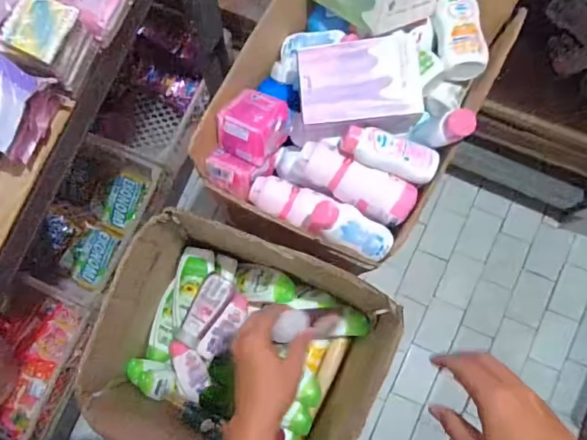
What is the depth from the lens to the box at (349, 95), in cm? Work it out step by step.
Opposite edges: (299, 95), (422, 79)
Actual size parallel to the image plane ≈ 16.9 cm
Size in pixels = √((422 - 299)² + (95 - 79)²) = 124 px
Focal length ≈ 460 px
Depth = focal length · actual size / size in pixels = 460 · 16.9 / 124 = 62.7 cm
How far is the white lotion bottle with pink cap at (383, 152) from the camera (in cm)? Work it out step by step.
Opposite edges: (343, 135), (436, 171)
Actual size parallel to the image plane ≈ 12.8 cm
Size in pixels = √((436 - 343)² + (171 - 135)²) = 100 px
Depth = focal length · actual size / size in pixels = 460 · 12.8 / 100 = 58.9 cm
